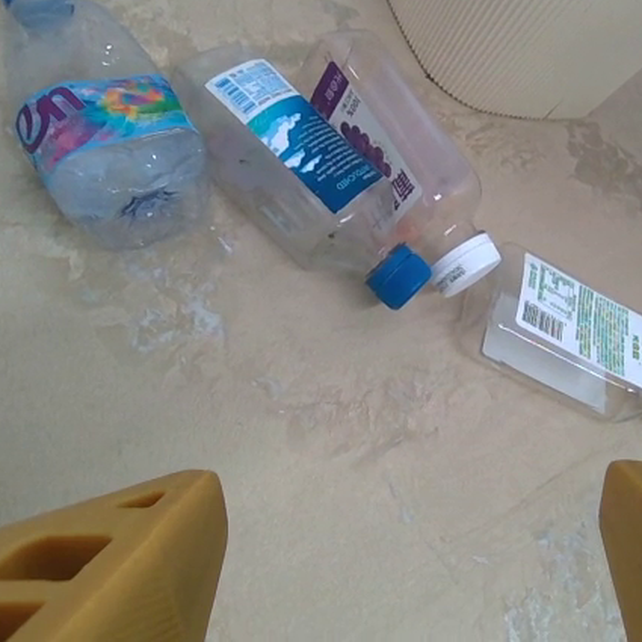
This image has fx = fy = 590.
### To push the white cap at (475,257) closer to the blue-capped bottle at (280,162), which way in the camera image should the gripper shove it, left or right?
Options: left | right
left

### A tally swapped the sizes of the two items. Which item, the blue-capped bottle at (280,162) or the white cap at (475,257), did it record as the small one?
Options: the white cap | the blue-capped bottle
the blue-capped bottle

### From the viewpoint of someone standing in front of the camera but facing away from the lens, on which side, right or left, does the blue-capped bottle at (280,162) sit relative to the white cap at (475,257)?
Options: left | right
left

